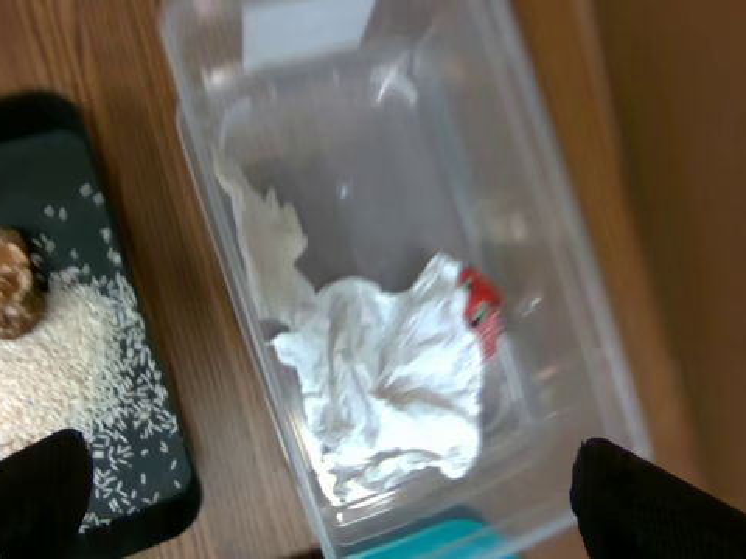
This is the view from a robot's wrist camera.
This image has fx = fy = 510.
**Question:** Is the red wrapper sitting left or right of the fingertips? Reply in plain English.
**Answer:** Easy: right.

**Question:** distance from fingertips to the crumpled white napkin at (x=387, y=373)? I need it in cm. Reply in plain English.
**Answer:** The fingertips are 23.2 cm from the crumpled white napkin.

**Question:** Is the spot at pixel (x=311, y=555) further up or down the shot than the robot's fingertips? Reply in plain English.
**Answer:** The spot at pixel (x=311, y=555) is further down in the shot.

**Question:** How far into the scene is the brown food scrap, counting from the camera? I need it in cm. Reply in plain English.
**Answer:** That's 29.6 cm.

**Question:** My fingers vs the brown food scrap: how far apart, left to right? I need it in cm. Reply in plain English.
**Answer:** About 19.5 cm left, I think.

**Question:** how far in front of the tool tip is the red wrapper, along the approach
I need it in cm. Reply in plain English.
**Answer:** 21.2 cm in the pointing direction.

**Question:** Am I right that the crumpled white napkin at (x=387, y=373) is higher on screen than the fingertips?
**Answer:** Yes.

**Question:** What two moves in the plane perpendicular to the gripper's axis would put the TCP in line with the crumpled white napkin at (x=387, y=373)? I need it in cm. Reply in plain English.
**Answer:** The alignment correction needed for the crumpled white napkin at (x=387, y=373) in the gripper's own frame is 3.4 cm right and 12.3 cm down.

